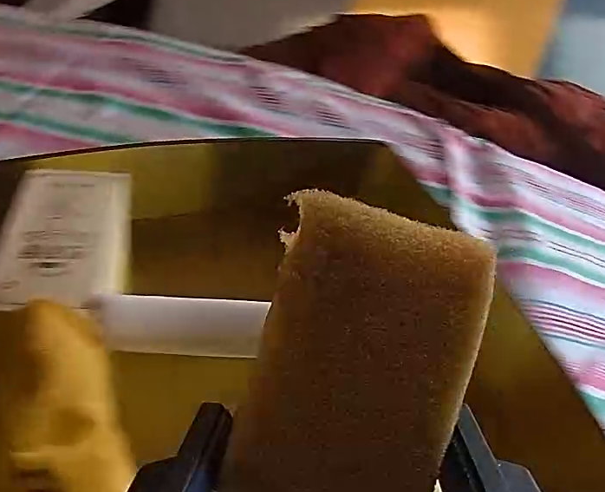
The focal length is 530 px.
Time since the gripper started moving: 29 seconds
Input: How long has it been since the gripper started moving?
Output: It has been 29 seconds since the gripper started moving.
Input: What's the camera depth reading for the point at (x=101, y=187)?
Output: 24.6 centimetres
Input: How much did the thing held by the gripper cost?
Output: Can't tell from a photo.
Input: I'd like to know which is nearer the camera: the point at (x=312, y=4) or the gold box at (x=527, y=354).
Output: the gold box at (x=527, y=354)
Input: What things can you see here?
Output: A brown sponge, black gripper fingers, a gold-coloured box, a white cylinder, a pale printed rectangular item, a yellow item, striped cloth and dark red fabric.
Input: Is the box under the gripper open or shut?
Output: The box is open at the top.
